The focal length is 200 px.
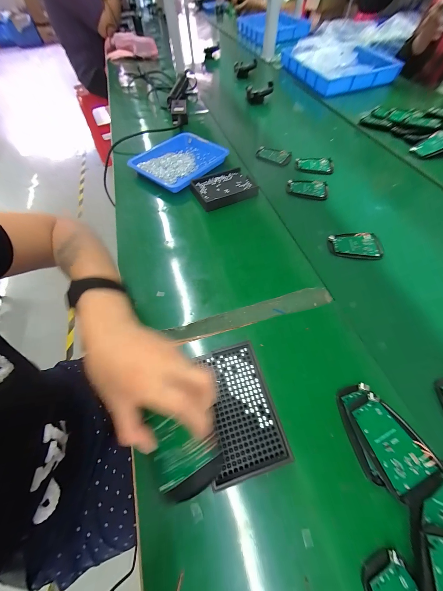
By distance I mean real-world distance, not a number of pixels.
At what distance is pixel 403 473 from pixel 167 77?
1245 millimetres

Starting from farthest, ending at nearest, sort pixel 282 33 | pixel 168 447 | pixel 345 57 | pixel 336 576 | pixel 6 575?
pixel 282 33 → pixel 345 57 → pixel 6 575 → pixel 336 576 → pixel 168 447

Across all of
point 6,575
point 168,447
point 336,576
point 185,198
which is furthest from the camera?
point 185,198

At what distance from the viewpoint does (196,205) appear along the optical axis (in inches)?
17.65

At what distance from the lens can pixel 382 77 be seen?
0.754 m

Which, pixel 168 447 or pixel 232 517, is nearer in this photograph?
pixel 168 447

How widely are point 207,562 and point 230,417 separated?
124 millimetres

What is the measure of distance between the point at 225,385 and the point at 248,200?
0.408 meters

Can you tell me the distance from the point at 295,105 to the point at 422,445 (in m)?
1.242

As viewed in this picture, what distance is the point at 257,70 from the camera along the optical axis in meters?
0.989

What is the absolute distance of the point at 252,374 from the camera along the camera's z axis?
0.864ft

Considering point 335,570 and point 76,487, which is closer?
point 335,570

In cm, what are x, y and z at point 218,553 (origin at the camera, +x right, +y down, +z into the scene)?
(-0.3, 25.4, 19.7)

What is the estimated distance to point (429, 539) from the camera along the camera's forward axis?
0.617 ft

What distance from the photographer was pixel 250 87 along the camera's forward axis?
0.771m

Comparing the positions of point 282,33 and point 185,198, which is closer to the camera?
point 185,198

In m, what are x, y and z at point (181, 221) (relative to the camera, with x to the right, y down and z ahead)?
(-0.095, -0.175, 0.471)

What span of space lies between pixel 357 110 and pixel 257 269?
86.4 centimetres

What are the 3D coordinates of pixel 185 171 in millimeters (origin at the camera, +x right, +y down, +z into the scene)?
(-94, -321, 517)

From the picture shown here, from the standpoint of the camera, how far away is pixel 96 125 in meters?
1.871

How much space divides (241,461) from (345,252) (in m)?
0.381

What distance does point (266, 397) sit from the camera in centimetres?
25.1

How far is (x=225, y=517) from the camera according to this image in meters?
0.213
